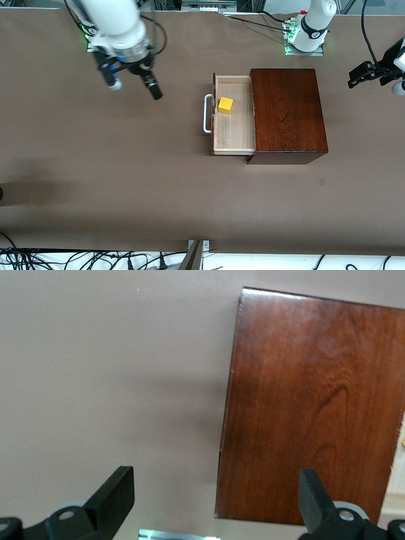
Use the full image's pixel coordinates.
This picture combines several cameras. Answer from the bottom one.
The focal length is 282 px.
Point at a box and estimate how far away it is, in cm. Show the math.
Pixel: (318, 410)
Opposite edges: (226, 401), (400, 426)
Size in the image = sqrt((400 - 226)^2 + (426 - 401)^2) = 176 px
Real size: about 25.6 cm
Distance = focal length * real size / size in the image = 282 * 25.6 / 176 = 41.0 cm
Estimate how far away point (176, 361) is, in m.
0.591
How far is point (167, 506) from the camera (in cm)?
65.4
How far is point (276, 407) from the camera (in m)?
0.395
